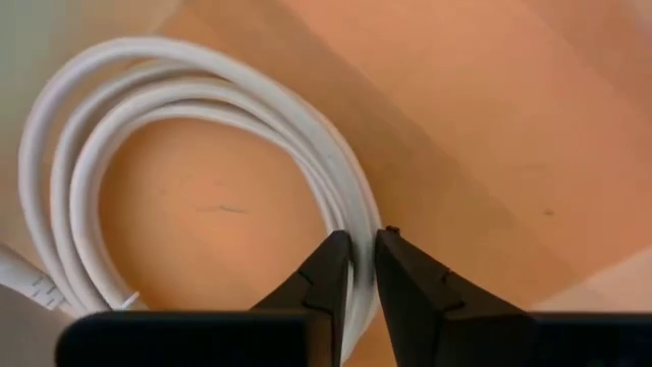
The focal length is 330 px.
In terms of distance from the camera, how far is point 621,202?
0.346 feet

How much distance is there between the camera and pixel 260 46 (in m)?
0.116

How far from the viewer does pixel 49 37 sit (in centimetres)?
13.1

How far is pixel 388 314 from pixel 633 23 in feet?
0.358

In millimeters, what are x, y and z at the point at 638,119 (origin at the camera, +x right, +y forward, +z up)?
(94, 99, 20)

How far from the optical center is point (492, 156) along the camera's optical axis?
11.0 cm

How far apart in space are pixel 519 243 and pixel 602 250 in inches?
1.02

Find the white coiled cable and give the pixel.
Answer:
[204, 92]

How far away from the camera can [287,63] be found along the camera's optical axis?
11.6 centimetres

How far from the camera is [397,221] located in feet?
0.401

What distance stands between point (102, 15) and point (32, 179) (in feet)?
0.223

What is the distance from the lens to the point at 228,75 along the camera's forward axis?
0.100 meters

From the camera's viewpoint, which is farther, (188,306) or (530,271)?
(188,306)

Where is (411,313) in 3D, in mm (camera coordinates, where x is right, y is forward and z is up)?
(18, 71, -28)

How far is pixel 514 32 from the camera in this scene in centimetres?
10.0

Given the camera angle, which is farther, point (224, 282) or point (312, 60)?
point (224, 282)

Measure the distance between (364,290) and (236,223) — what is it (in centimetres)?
5.7
